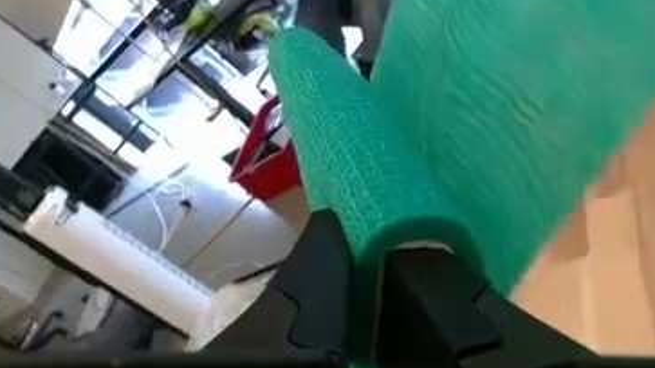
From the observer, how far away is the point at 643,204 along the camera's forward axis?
481 mm

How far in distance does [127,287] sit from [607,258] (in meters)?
1.33

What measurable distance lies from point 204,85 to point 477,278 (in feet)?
10.55

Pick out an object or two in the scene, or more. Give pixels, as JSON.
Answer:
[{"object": "bandage", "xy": [535, 44]}]

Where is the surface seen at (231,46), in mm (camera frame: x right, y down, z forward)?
(-624, -898, 3710)

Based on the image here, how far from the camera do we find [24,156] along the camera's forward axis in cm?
444.6

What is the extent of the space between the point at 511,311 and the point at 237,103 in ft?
10.90

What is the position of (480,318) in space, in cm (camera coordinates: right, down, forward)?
(1.7, 1.5, 6.7)

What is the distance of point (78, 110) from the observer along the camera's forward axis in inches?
184.22

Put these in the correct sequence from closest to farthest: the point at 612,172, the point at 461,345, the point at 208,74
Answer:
1. the point at 461,345
2. the point at 612,172
3. the point at 208,74

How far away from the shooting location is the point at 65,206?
1480 millimetres

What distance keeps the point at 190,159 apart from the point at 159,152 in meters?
0.71

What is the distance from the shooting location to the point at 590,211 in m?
0.51

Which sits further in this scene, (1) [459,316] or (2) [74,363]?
(1) [459,316]

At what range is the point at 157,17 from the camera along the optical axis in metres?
3.95

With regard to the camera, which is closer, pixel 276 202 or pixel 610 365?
pixel 610 365

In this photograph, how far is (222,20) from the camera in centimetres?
249.4

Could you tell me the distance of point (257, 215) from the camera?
2.93m
